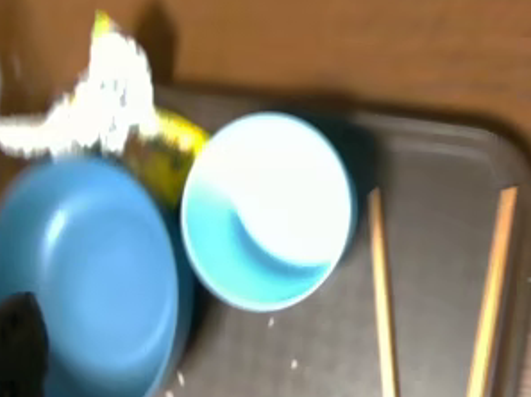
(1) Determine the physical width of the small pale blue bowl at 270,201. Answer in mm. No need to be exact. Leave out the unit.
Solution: 116
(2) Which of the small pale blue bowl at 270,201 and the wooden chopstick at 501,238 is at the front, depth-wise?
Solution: wooden chopstick
